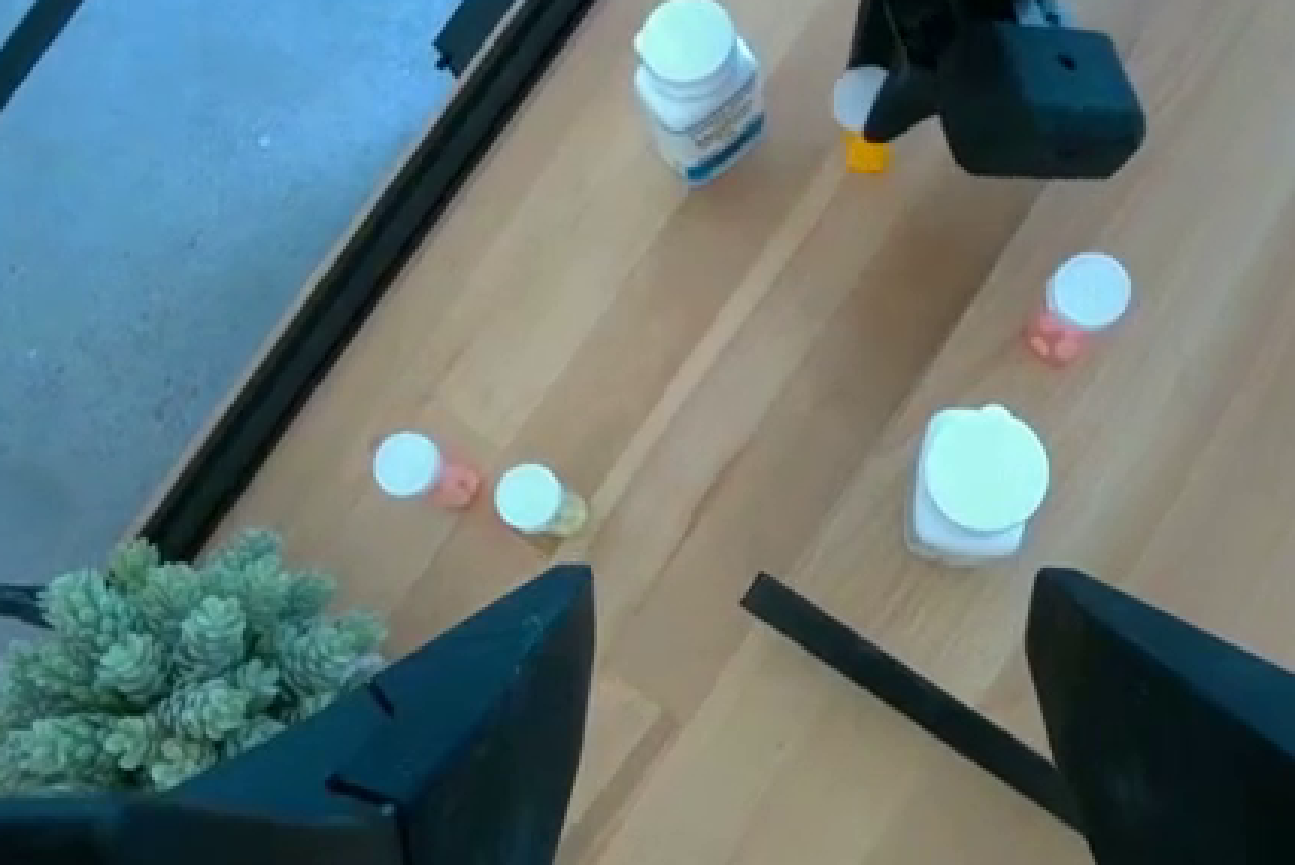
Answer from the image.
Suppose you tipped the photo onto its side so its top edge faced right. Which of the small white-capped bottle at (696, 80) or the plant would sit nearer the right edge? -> the small white-capped bottle
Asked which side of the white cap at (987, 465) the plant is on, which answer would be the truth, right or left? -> left
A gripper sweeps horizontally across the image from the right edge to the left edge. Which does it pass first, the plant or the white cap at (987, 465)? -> the white cap
